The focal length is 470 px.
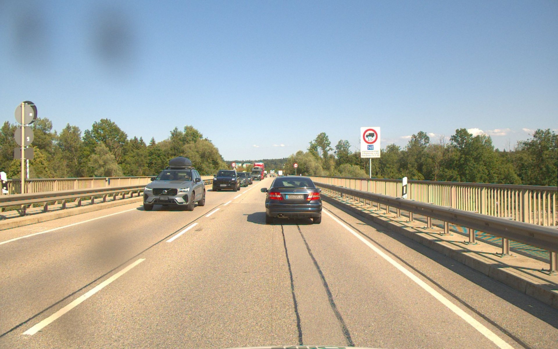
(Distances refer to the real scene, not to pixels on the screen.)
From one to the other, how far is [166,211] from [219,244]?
356 inches

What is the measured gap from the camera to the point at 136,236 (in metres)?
11.3

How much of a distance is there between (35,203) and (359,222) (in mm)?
9891

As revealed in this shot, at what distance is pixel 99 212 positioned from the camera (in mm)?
17485

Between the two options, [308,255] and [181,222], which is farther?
[181,222]

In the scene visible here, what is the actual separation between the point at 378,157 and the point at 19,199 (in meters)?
16.8

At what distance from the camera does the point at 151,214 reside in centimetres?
1737

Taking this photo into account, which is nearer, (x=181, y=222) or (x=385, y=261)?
(x=385, y=261)

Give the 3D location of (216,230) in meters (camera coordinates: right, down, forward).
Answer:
(-1.81, 1.51, 12.70)

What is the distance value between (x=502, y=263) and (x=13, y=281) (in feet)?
23.7

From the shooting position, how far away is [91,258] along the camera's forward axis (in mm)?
8359

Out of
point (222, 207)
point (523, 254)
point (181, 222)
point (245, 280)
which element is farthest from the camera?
point (222, 207)

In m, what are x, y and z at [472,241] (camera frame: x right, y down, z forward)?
(3.67, 1.29, 9.13)

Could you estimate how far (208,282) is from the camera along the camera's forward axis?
6.72 meters

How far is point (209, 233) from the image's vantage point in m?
11.9

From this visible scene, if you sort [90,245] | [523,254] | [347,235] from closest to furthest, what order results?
[523,254] → [90,245] → [347,235]

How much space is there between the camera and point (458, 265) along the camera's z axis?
800 centimetres

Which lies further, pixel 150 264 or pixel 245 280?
pixel 150 264

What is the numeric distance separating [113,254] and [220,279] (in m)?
2.90

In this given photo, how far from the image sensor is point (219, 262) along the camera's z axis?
816 centimetres

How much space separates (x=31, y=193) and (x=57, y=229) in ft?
16.1

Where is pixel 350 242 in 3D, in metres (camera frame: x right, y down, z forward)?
(1.52, 1.53, 10.70)

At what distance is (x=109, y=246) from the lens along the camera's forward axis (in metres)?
9.92
